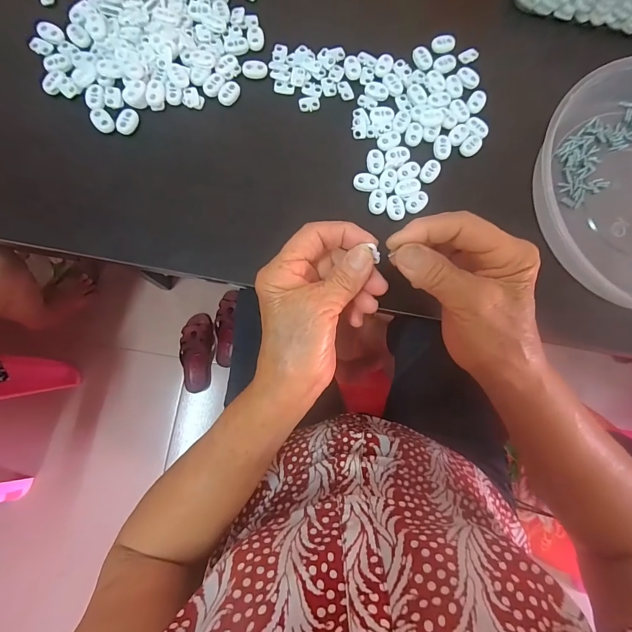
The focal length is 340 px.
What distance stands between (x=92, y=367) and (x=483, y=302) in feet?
3.526

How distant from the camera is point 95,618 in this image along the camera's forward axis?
0.736 ft

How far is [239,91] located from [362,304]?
0.229m

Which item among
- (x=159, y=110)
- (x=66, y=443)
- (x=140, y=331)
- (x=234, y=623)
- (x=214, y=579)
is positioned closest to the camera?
(x=234, y=623)

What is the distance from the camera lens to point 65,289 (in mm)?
1027

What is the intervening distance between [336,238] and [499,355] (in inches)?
4.88

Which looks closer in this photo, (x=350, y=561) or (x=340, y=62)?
(x=350, y=561)

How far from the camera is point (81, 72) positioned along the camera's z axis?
0.970ft

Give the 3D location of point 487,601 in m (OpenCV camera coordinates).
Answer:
(0.098, 0.163, 0.197)

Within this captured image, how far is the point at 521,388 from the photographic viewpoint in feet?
0.711

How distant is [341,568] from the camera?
21.8 centimetres

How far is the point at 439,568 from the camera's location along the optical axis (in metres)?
0.207

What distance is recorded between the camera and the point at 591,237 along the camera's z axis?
1.040ft

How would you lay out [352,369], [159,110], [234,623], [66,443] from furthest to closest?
1. [66,443]
2. [352,369]
3. [159,110]
4. [234,623]

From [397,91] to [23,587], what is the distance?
6.823 ft

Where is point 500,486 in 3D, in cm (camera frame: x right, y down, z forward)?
(23.2, 21.4, 43.3)

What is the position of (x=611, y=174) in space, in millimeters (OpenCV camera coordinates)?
(280, -135, 327)

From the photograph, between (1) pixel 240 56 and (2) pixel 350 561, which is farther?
(1) pixel 240 56

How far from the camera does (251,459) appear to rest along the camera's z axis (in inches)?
9.53

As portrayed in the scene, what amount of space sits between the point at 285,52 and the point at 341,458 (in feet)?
1.260

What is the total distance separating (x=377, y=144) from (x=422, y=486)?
31.2cm

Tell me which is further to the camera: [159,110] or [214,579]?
[159,110]

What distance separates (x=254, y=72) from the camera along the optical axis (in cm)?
31.1
